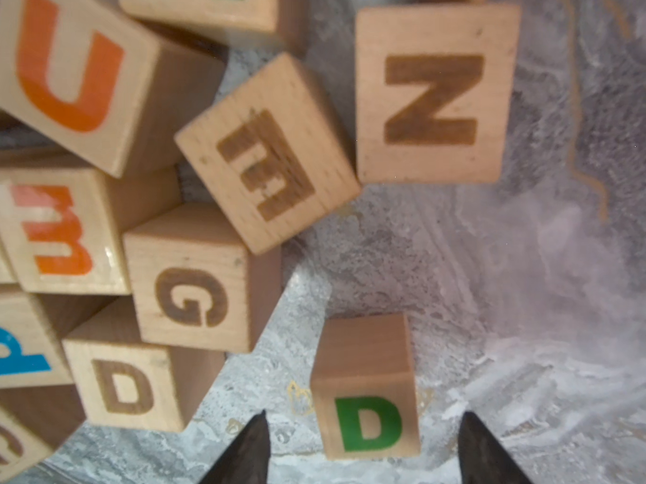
the block near (436, 55) width - 0.030 m
depth to the block near (436, 55) - 0.061 m
